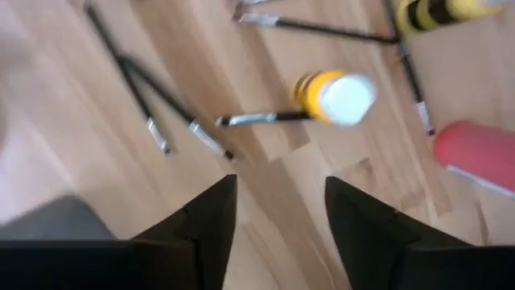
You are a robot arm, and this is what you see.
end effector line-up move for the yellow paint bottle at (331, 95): right by 30 mm; up by 33 mm
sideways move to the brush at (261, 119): left by 8 mm
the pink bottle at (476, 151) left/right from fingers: right by 166 mm
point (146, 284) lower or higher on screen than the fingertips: lower
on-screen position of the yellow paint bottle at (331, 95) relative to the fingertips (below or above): above
